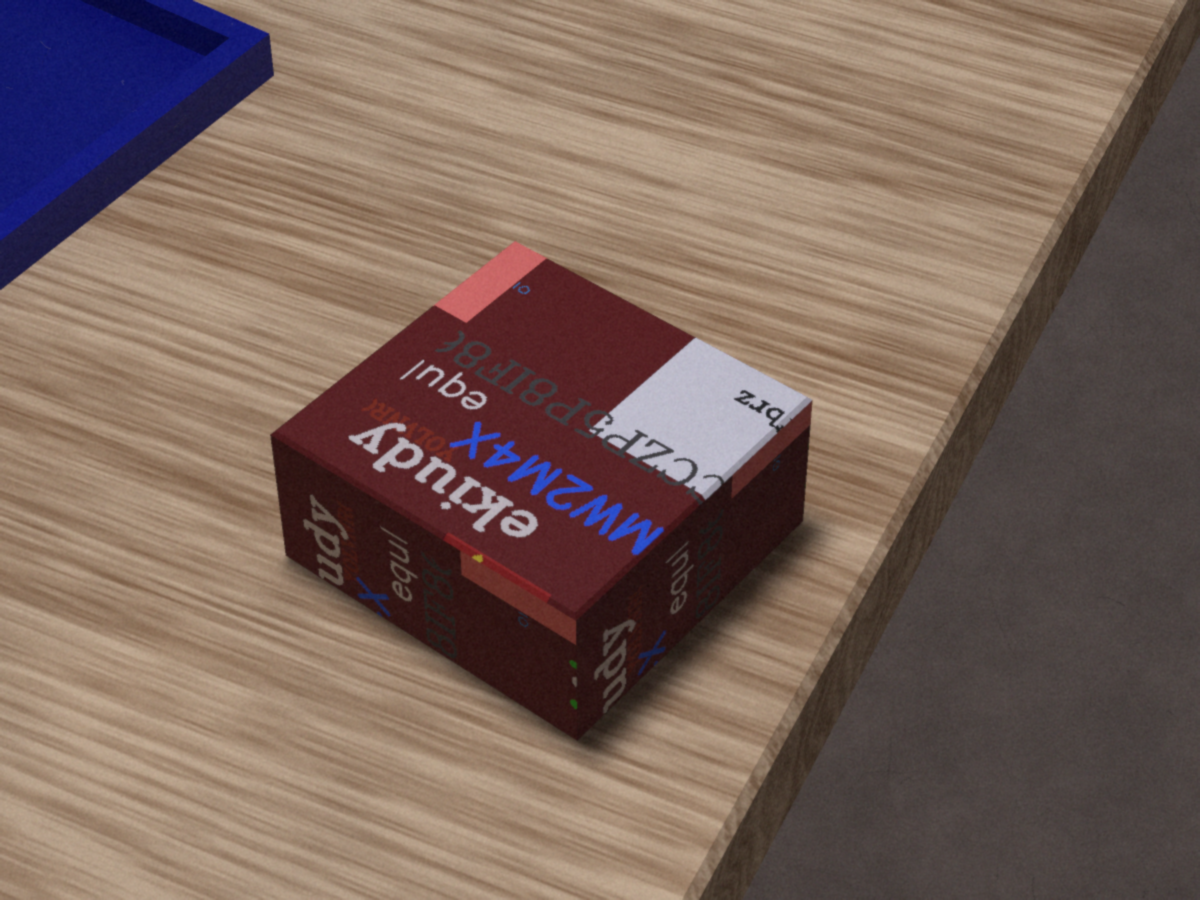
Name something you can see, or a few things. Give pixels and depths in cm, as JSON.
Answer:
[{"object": "box", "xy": [543, 483], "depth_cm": 44.5}]

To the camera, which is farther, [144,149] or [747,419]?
[144,149]

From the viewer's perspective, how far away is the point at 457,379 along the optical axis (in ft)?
1.52

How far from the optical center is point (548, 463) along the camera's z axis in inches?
17.66

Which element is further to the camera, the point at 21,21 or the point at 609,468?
the point at 21,21

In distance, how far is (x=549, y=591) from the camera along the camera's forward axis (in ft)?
1.40

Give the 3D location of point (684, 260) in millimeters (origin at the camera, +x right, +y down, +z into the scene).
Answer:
(17, -39, 536)

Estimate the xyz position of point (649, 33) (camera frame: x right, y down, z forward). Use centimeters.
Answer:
(1.1, -9.4, 59.1)

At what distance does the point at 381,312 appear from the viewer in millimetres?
525

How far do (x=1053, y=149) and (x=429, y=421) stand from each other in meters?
0.17

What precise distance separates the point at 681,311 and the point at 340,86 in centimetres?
10.4

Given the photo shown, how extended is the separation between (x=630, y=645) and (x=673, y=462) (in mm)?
32

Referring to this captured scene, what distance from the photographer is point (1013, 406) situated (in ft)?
5.26

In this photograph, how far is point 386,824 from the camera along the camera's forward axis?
43.5 centimetres

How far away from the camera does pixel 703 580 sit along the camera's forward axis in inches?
18.05

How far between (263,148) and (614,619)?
17.3 centimetres

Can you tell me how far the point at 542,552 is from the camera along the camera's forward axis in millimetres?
434

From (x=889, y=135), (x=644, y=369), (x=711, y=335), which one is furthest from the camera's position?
(x=889, y=135)
